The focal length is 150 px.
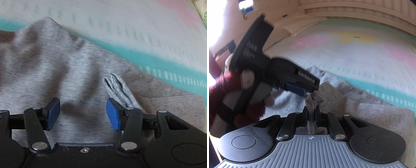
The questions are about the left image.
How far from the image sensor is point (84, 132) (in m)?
0.153

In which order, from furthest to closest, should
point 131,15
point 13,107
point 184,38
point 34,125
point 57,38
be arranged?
point 184,38
point 131,15
point 57,38
point 13,107
point 34,125

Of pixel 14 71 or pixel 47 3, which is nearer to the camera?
pixel 14 71

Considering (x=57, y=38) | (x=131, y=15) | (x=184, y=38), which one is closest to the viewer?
(x=57, y=38)

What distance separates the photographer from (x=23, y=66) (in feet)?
0.487

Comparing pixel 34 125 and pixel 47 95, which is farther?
pixel 47 95

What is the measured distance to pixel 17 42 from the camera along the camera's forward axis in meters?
0.153

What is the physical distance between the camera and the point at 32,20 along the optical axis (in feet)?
0.615

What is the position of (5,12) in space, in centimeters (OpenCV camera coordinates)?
(-14.2, -10.4, 17.0)

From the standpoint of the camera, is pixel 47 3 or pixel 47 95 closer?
pixel 47 95

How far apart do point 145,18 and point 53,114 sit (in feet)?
1.040

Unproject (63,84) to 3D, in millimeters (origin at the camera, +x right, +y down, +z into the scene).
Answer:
(-43, 1, 160)

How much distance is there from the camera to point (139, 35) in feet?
0.964

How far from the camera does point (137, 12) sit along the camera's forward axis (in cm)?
32.5

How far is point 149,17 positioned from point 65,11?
8.89 inches

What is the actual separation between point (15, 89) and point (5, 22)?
0.345ft

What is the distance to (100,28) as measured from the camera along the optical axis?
0.246m

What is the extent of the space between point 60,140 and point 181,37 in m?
0.431

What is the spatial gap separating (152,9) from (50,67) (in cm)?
34.9

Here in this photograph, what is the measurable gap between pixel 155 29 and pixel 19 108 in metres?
0.332

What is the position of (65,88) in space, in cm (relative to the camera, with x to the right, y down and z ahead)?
(-4.0, 0.5, 16.0)

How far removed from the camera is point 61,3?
226 millimetres

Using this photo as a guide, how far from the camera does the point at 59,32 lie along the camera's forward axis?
180mm
